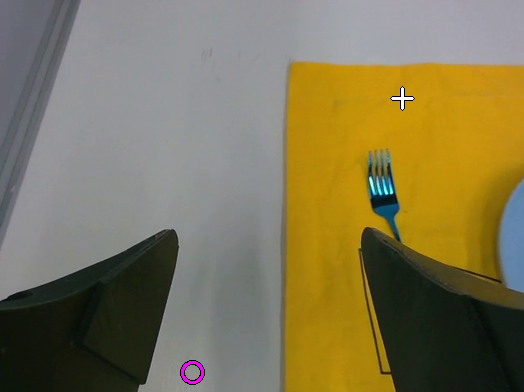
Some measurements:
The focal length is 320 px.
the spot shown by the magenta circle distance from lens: 9.2 inches
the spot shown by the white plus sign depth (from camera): 12.5 inches
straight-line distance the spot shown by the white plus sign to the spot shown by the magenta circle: 12.2 inches
